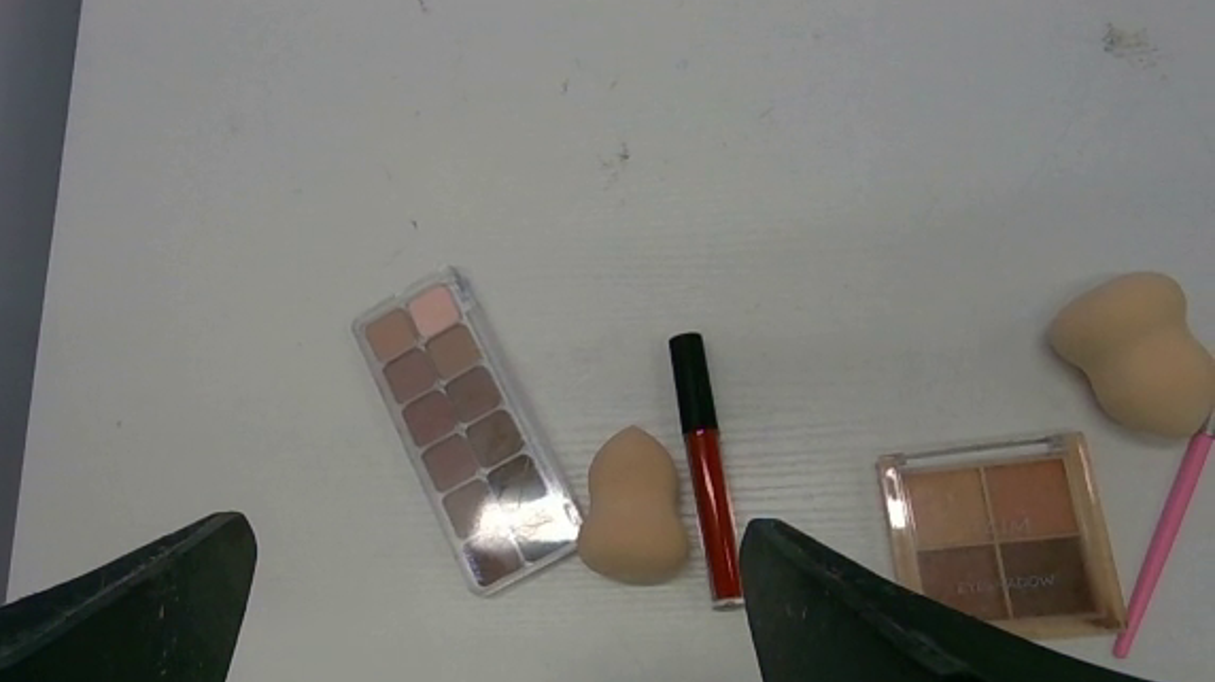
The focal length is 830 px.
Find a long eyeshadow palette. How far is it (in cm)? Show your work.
Pixel: (500, 493)
Edge pixels: (405, 292), (534, 570)
Size in pixels = sqrt((534 - 405)^2 + (570 - 292)^2) = 306 px
Physical size: about 13.0 cm
Depth = focal length * physical size / size in pixels = 830 * 13.0 / 306 = 35.3 cm
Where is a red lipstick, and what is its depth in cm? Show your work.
Pixel: (689, 349)
Edge pixels: (683, 334), (730, 606)
Size in pixels = sqrt((730 - 683)^2 + (606 - 334)^2) = 276 px
Physical size: about 10.2 cm
Depth = focal length * physical size / size in pixels = 830 * 10.2 / 276 = 30.7 cm
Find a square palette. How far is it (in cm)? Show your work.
Pixel: (995, 521)
Edge pixels: (895, 557), (1105, 529)
Size in pixels = sqrt((1105 - 895)^2 + (557 - 529)^2) = 212 px
Physical size: about 6.8 cm
Depth = focal length * physical size / size in pixels = 830 * 6.8 / 212 = 26.6 cm
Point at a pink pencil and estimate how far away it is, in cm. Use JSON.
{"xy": [1184, 487], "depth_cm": 27.5}
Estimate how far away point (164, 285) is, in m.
0.390
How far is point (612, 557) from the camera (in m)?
0.289
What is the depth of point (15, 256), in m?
0.425
